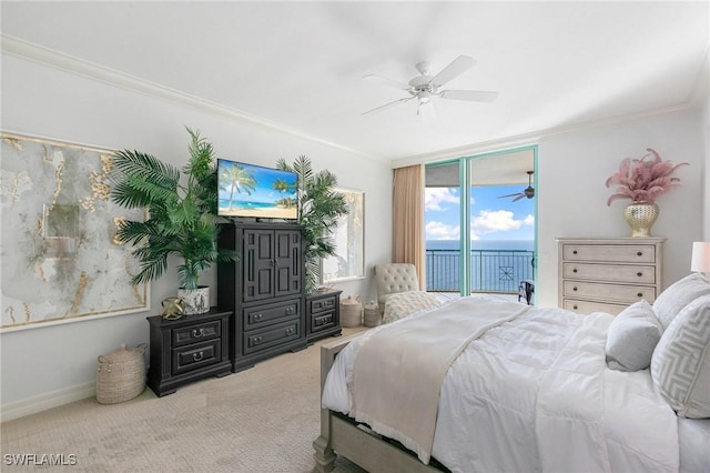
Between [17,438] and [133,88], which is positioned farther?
[133,88]

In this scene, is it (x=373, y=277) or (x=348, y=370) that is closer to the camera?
(x=348, y=370)

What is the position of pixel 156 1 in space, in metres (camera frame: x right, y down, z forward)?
(-1.23, -1.46, 1.95)

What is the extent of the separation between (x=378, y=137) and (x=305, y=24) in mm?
2505

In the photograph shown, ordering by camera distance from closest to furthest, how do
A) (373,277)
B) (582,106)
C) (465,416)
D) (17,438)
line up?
(465,416) → (17,438) → (582,106) → (373,277)

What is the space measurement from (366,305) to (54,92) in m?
4.23

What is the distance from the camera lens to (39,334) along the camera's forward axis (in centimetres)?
249

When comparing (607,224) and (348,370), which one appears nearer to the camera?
(348,370)

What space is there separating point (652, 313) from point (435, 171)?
14.1 ft

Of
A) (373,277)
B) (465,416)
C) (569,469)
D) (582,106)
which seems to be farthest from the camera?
(373,277)

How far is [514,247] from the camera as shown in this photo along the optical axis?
17.4 ft

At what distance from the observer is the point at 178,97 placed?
3.18 meters

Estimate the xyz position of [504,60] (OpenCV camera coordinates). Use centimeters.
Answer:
(121, -143, 255)

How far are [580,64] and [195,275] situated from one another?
388 centimetres

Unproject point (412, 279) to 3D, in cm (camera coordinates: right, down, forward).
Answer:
(97, 73, 535)

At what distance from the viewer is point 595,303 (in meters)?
3.53

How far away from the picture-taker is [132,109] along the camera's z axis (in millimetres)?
2955

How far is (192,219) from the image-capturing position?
2.85 metres

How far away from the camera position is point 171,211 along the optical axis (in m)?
2.71

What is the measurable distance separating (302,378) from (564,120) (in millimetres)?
4259

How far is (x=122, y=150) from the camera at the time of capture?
2.89 metres

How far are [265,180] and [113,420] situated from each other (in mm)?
2515

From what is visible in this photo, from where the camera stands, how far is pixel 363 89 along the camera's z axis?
3.07 meters
